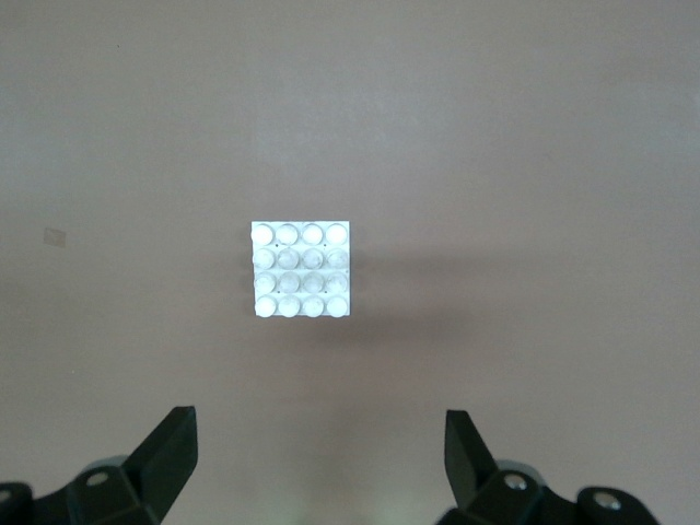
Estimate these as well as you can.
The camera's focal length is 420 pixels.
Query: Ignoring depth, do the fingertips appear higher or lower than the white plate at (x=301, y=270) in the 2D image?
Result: Lower.
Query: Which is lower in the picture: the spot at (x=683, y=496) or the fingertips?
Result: The spot at (x=683, y=496).
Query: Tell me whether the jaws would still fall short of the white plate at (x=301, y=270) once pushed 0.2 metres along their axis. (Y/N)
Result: Y.
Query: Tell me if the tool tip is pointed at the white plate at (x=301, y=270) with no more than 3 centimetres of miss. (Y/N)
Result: N.
